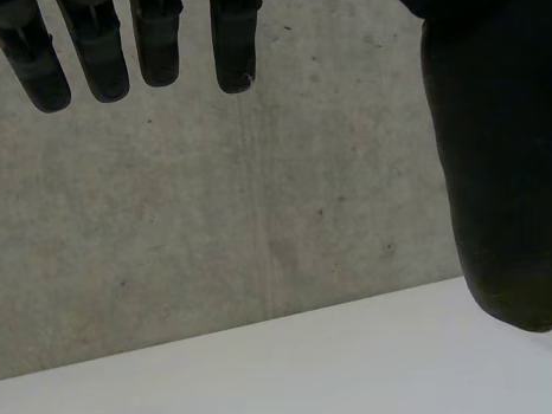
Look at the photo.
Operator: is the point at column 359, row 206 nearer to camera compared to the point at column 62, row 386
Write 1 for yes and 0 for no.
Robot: 0
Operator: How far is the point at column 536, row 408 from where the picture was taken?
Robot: 0.431m.
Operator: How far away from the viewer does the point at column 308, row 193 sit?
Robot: 0.715m.
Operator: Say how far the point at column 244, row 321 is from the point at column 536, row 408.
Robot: 0.396m.
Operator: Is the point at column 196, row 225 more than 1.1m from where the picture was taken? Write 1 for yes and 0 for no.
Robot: 0
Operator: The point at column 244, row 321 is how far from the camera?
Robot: 0.703m.
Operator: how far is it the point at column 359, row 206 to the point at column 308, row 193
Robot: 0.090m.
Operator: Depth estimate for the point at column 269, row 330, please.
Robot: 0.674m.
